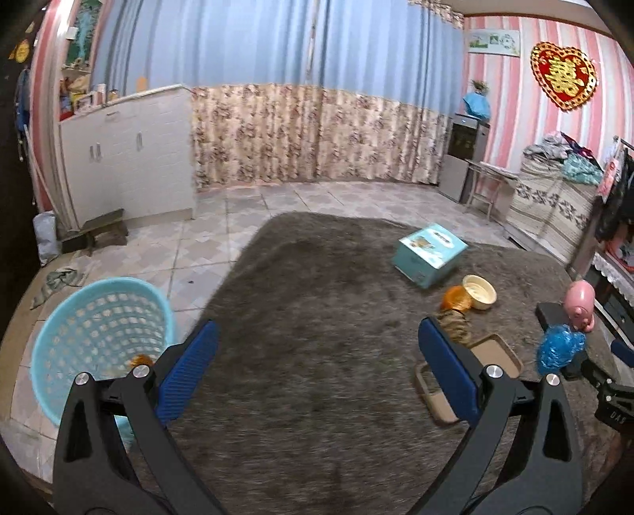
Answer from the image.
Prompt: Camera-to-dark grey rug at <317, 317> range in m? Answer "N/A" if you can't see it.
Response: 0.27 m.

